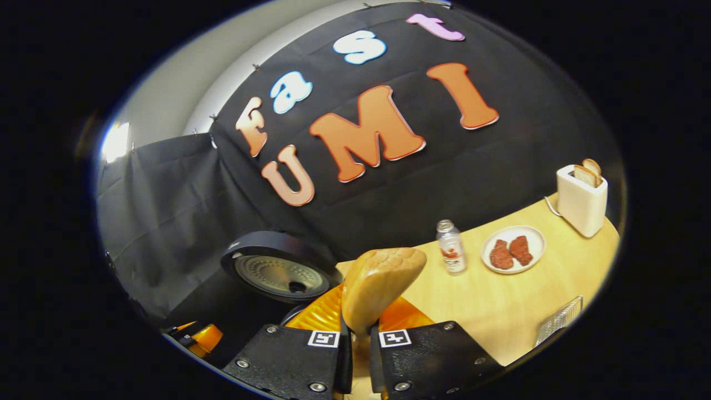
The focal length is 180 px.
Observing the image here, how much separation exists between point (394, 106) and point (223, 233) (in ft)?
3.932

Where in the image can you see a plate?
[514,230]

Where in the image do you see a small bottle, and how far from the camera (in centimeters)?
[451, 247], 39.5 centimeters

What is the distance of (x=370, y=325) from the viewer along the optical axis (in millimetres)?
80

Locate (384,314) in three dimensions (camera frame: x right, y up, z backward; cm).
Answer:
(1.7, -7.8, -9.0)

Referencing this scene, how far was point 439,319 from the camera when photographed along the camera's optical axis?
31.0 cm

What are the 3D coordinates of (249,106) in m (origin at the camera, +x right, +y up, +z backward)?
(-0.562, 0.572, -0.667)

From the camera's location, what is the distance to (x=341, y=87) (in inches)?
21.18

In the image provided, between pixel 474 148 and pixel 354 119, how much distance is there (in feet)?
1.461

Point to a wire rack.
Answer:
(558, 319)

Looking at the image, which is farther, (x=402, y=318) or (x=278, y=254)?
(x=278, y=254)

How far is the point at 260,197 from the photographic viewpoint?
843mm

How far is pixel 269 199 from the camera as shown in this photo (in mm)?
862

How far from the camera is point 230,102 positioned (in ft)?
2.261

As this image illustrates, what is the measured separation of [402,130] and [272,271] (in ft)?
2.007

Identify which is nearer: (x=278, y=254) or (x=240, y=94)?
(x=278, y=254)

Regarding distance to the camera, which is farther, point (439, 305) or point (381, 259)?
point (439, 305)

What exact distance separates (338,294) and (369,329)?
0.133ft

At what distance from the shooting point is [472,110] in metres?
0.433

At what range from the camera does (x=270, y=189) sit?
86.3 centimetres

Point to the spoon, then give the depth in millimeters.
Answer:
[380,289], 74 millimeters

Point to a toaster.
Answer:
(580, 203)
